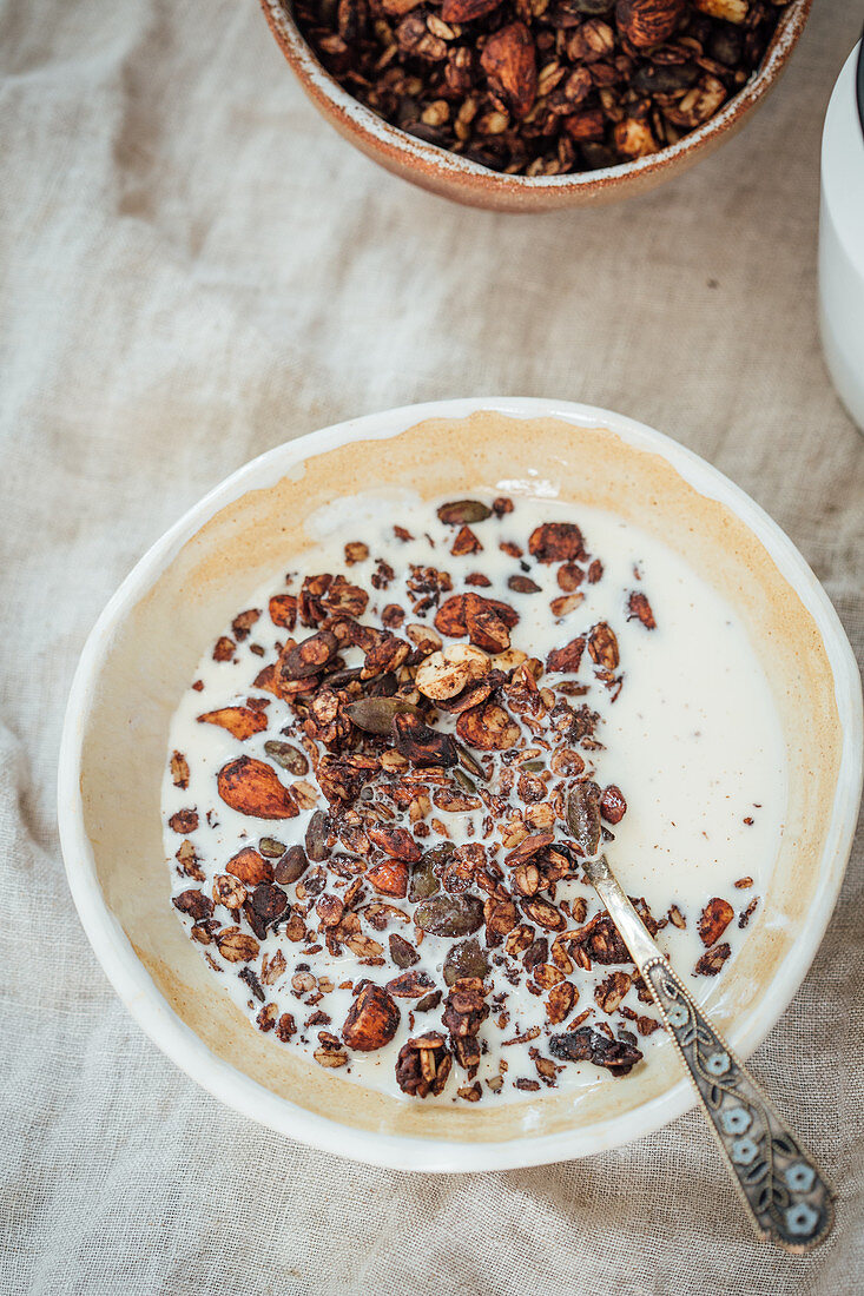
Q1. Along whichever side is longest, how long is the almond at (512, 66)?
[A] 2.0 cm [B] 3.5 cm
A1. A

Q2. Determine the distance from the almond at (512, 66) to the spoon at (724, 1091).
[A] 32.0 cm [B] 11.3 cm [C] 16.0 cm [D] 22.6 cm
A2. D

Q3. The small ceramic bowl at (279, 535) — how wide is it in reality?
[A] 16.5 cm [B] 8.9 cm
A3. A

Q4. Tell me the width of the almond at (512, 66) in the real world.
[A] 1.2 cm [B] 2.5 cm
A4. A

